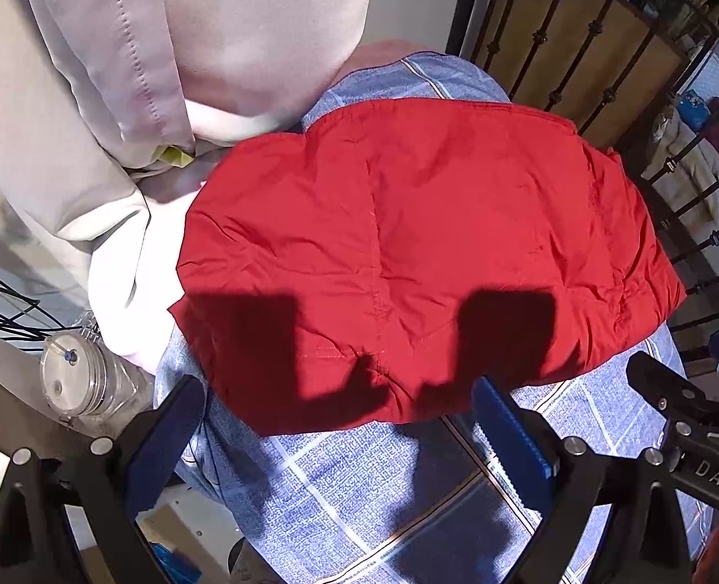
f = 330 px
How far do you reckon the surface at <222, 447> is from the surface at <341, 255>, in m? Return JSON.

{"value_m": 0.233}

The surface at <198, 262> to the surface at <423, 74>, how far, in m? Return JSON.

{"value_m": 0.433}

what depth is the surface at <222, 447> at
Report lengths in m. Return JSON.

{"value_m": 0.292}

Is the distance from the camera to the surface at <71, 366> greater than the distance to the surface at <423, 74>? Return JSON.

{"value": false}

How much distance separates the camera from the surface at <198, 262>, in m? Return JSON.

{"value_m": 0.240}

Find the distance between the surface at <527, 192> and the surface at <71, 366>. Report lengths in m. Return JSON.

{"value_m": 0.502}

the depth at the surface at <477, 300>, in m? Return JSON.

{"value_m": 0.242}

